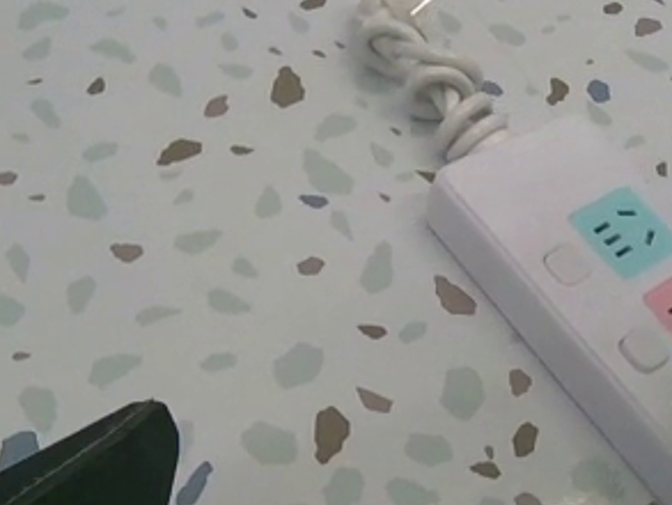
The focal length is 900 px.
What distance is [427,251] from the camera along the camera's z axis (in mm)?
353

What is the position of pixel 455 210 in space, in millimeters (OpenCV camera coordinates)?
(45, -16, 336)

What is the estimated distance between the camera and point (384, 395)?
0.312m

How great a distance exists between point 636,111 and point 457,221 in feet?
0.449

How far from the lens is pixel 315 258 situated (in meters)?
0.345

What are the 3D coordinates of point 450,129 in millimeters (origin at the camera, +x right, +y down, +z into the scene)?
(49, -51, 374)

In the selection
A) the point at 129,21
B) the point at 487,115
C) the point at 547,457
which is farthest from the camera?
the point at 129,21

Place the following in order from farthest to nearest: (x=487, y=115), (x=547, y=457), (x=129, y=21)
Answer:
1. (x=129, y=21)
2. (x=487, y=115)
3. (x=547, y=457)

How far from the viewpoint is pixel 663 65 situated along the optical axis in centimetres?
43.8

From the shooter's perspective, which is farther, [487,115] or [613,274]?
[487,115]

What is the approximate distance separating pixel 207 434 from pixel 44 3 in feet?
0.713

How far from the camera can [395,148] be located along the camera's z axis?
15.09 inches

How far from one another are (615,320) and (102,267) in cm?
18.3

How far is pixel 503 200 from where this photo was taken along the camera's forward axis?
1.087 ft

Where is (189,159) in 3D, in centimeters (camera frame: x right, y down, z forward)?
(-5.6, -3.6, 36.8)

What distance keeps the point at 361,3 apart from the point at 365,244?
137 millimetres

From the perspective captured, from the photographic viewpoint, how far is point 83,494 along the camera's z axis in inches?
4.67

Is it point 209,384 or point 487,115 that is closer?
point 209,384

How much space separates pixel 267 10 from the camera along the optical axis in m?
0.426

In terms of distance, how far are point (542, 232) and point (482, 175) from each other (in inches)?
1.31

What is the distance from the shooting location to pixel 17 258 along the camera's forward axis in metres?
0.332
